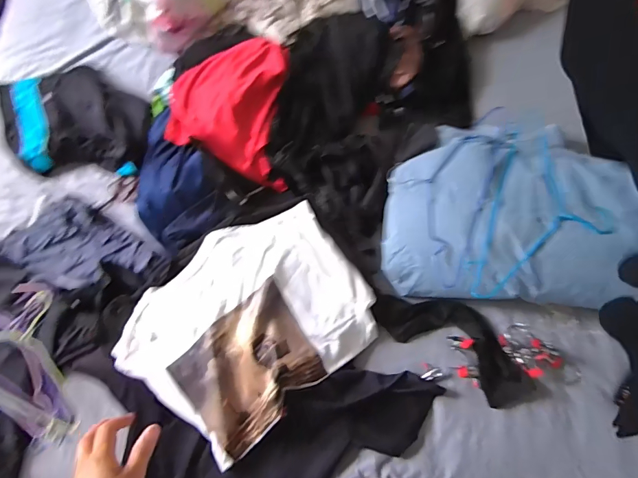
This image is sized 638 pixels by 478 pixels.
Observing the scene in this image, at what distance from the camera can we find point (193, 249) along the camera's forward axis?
83.7cm

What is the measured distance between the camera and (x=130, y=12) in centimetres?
107.7

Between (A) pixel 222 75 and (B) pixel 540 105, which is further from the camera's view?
(B) pixel 540 105

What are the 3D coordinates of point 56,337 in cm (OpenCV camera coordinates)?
(-56.2, 21.3, 84.1)

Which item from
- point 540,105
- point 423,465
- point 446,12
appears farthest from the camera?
point 540,105

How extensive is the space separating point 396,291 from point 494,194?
0.283 m

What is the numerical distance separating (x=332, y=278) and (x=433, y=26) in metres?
0.691

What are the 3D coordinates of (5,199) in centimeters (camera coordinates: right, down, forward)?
(-79.6, -10.0, 100.6)

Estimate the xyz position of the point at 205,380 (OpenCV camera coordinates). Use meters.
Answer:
(-0.222, 0.279, 0.762)

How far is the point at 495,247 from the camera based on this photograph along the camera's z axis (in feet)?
2.407

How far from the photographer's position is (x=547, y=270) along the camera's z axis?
0.732m

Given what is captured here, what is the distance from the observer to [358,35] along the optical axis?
92.6 centimetres

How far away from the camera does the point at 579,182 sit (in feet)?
2.532

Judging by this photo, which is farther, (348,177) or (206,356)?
(348,177)

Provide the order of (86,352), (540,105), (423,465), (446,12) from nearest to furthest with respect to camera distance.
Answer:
(423,465) → (86,352) → (446,12) → (540,105)

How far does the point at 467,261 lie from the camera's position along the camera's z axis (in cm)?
74.3

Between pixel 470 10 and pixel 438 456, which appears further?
pixel 470 10

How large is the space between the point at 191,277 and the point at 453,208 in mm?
556

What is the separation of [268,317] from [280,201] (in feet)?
0.864

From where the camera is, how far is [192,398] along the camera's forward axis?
30.42 inches

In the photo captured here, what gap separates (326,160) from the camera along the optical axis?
87.3 centimetres

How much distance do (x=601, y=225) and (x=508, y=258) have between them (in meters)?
0.206

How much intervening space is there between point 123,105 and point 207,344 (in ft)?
2.113
